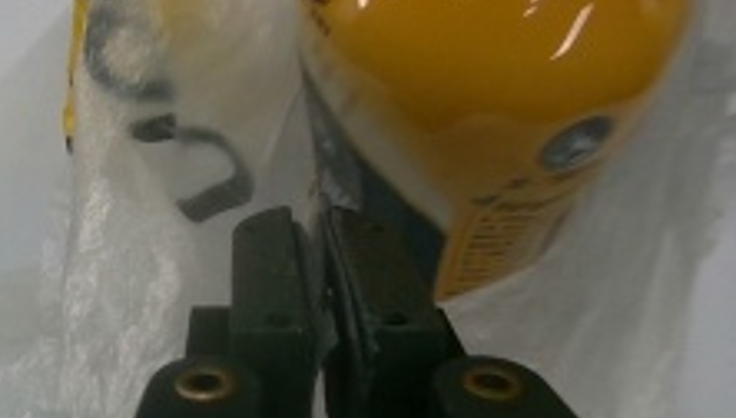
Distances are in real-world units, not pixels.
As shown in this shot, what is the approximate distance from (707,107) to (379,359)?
0.244 meters

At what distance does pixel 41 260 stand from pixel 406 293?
17.0 cm

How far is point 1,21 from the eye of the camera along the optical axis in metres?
0.282

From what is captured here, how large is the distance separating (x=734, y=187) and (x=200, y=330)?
22.7cm

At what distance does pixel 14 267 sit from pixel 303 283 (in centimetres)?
16.3

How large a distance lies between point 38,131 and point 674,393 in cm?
22.3

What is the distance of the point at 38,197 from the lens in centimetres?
23.2

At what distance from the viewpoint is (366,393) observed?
0.256 feet

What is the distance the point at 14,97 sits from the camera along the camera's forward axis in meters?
0.257

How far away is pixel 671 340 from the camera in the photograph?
0.743 feet

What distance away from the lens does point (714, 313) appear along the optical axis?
234mm

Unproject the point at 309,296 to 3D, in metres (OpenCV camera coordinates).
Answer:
(-0.007, 0.011, 0.088)

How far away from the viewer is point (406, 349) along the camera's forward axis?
0.255 ft

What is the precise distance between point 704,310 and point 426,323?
7.13 inches

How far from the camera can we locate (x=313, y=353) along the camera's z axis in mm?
79

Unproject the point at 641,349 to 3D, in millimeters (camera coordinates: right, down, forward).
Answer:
(77, 41, 222)

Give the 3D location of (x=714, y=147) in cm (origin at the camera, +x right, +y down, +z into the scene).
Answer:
(11.7, -2.1, 27.4)

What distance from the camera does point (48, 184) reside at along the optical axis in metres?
0.236
